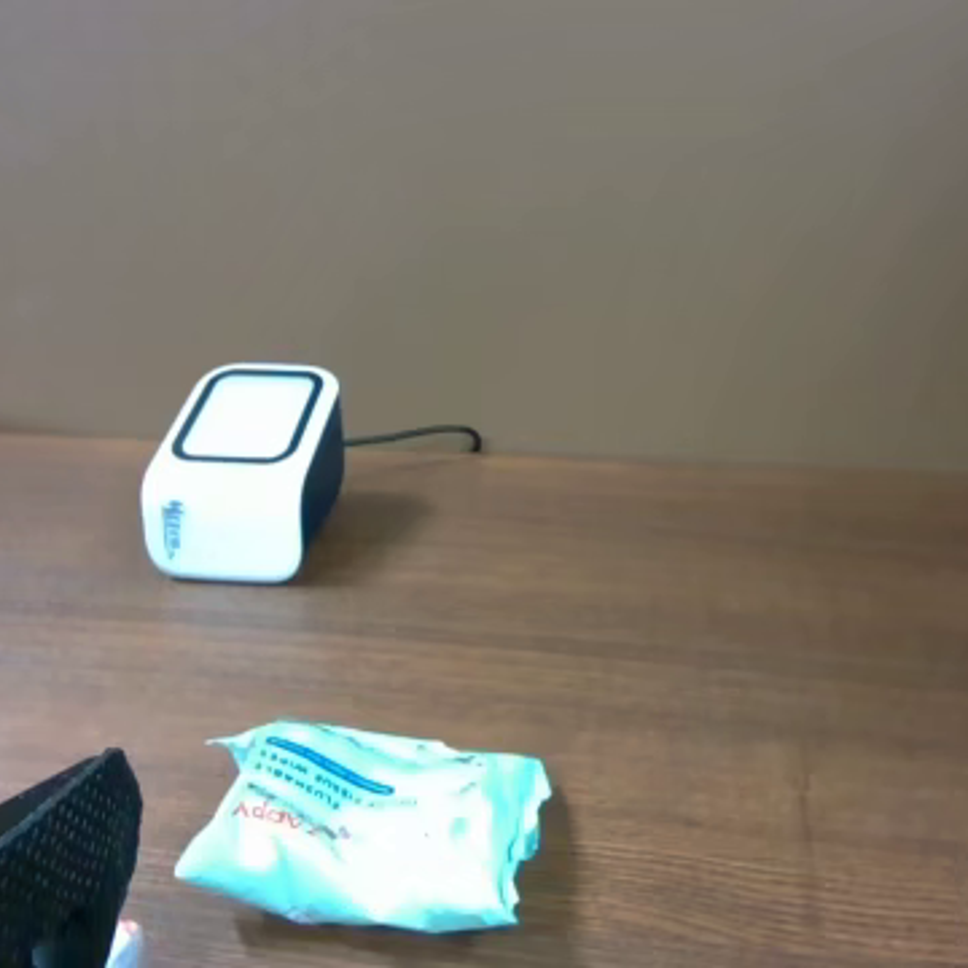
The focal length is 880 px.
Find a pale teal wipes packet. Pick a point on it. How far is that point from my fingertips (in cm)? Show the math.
Where the fingertips would meet: pixel (557, 801), depth ≈ 9.5 cm
Pale teal wipes packet: pixel (372, 829), depth ≈ 28.7 cm
Forward = object depth - fingertip depth = 28.7 - 9.5 = 19.2 cm
Right of the fingertips ≈ -6.2 cm
Down from the fingertips ≈ 8.0 cm
Straight-line distance = √(forward² + right² + down²) = √(19.2² + (-6.2)² + 8.0²) = 21.7 cm
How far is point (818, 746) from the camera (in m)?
0.37
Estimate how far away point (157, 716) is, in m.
0.38
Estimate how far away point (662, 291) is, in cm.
57.9
